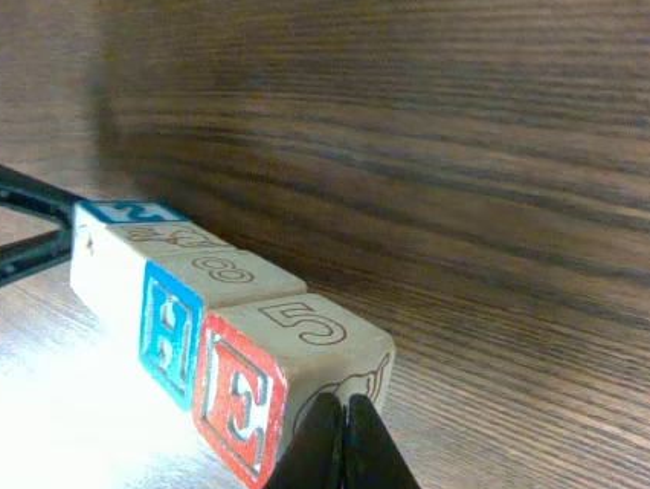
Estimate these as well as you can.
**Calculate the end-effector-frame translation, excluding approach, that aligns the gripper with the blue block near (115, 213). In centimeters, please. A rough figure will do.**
Left by 8 cm / up by 1 cm.

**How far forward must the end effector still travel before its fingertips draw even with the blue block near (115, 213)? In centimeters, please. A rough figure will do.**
8 cm.

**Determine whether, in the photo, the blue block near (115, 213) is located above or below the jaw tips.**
Above.

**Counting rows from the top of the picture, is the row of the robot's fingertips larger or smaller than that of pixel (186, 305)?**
Larger.

